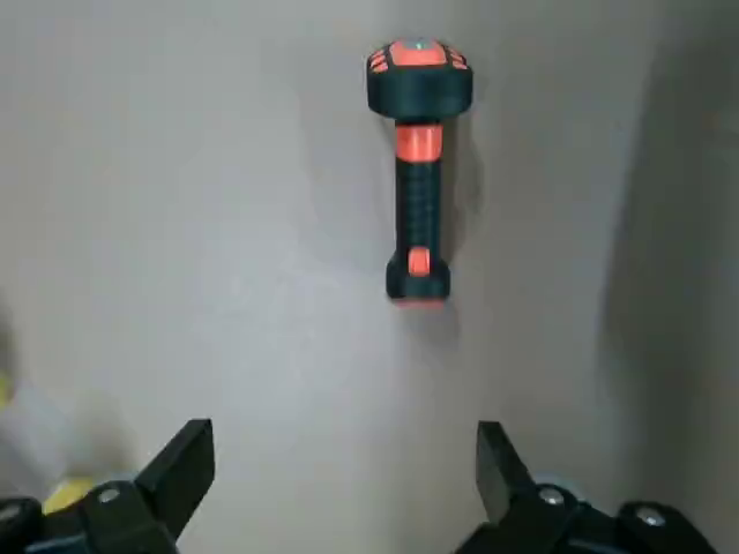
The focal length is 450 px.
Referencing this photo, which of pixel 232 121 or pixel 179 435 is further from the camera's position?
pixel 232 121

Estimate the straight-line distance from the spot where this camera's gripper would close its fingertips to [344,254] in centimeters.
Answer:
22.9

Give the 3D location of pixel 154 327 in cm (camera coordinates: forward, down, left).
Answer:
(39.3, 3.9, 19.1)

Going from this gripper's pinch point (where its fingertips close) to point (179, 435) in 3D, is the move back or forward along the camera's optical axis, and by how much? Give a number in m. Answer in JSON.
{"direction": "back", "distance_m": 0.029}

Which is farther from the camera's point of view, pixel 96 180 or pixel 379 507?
pixel 379 507

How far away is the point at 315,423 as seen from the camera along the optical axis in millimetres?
407

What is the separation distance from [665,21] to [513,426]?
34.0 cm

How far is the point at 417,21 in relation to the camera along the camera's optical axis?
1.083 feet

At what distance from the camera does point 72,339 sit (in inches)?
15.67

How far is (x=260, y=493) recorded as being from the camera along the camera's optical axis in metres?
0.42

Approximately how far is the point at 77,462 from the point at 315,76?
41.5 centimetres

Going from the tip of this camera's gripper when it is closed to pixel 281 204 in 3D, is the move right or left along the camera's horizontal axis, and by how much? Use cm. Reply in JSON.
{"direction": "left", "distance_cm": 6.5}

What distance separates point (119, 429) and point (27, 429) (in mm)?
88

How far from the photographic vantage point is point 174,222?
37.1 centimetres

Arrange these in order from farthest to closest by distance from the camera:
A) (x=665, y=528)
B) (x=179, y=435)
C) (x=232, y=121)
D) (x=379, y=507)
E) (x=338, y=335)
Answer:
(x=379, y=507) > (x=338, y=335) > (x=232, y=121) > (x=179, y=435) > (x=665, y=528)

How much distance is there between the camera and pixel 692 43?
0.33 metres

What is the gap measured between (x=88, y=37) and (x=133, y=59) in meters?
0.04

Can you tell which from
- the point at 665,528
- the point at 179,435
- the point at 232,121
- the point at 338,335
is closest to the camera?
the point at 665,528

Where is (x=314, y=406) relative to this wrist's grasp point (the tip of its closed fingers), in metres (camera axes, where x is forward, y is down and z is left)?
(0.248, 0.061, 0.043)

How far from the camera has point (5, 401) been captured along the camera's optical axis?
0.40 metres

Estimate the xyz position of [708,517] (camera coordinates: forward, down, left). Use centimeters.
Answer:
(41.1, 21.7, -31.1)

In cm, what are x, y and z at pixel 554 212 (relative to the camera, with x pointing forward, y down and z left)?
(35.8, -5.7, -14.7)

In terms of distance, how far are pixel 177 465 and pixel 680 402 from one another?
42.6 centimetres

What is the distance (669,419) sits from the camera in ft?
1.29

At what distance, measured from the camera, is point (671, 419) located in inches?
15.45

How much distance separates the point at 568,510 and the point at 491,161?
0.30 m
